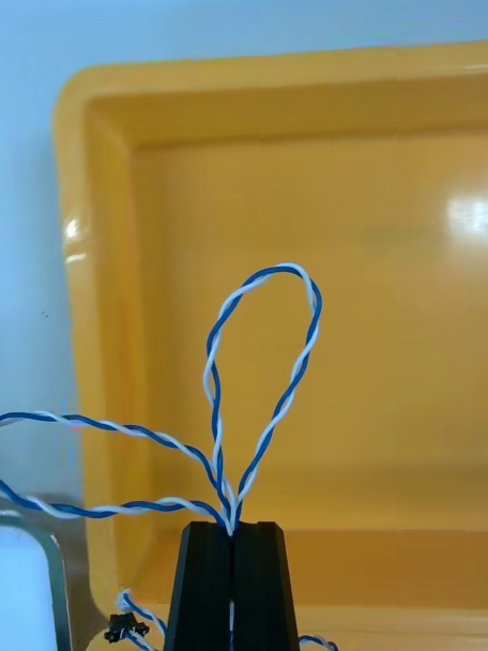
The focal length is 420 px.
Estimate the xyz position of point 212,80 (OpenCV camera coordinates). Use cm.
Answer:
(-1.6, -12.0, 20.6)

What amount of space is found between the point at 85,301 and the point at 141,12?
194 millimetres

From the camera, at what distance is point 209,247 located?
27.9 cm

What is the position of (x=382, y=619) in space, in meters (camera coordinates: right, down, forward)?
(0.077, 0.164, 0.233)

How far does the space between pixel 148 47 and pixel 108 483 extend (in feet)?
0.883

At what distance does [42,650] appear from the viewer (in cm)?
31.6

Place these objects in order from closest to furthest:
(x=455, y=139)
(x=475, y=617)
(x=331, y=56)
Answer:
(x=331, y=56) < (x=475, y=617) < (x=455, y=139)

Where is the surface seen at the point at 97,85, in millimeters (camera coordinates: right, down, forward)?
(-72, -119, 206)

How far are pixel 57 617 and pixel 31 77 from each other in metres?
0.373

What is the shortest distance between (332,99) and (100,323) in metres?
0.169

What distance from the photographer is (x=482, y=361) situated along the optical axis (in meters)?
0.280

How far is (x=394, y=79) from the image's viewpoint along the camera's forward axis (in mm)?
203

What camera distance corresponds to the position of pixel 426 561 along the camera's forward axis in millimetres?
267

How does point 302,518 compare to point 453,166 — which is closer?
point 453,166

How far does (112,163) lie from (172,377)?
14.3 centimetres

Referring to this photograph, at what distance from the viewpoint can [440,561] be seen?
267 mm

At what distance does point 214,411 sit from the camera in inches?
11.40

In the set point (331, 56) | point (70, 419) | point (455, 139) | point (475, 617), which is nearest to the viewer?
point (331, 56)

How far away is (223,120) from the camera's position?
9.64 inches

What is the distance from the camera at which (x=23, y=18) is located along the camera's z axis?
271 mm

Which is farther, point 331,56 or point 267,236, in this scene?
point 267,236

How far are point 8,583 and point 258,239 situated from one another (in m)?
0.317

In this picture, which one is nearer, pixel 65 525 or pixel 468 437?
pixel 468 437
